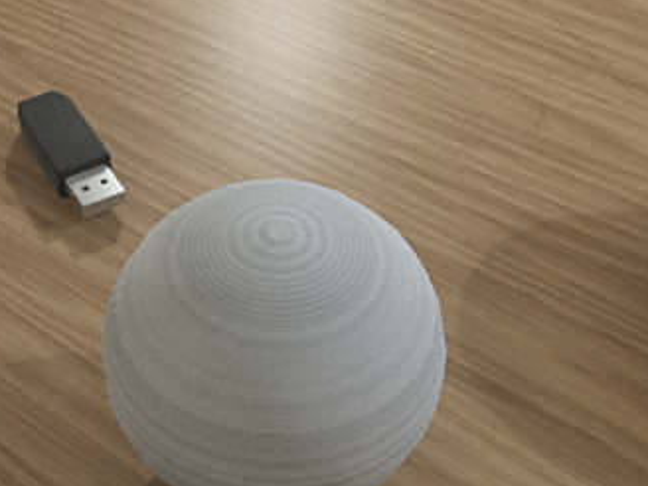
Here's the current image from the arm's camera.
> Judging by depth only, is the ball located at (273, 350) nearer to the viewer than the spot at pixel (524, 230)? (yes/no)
Yes
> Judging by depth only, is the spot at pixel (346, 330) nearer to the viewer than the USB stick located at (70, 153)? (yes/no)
Yes
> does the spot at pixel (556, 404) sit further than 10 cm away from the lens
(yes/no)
Yes
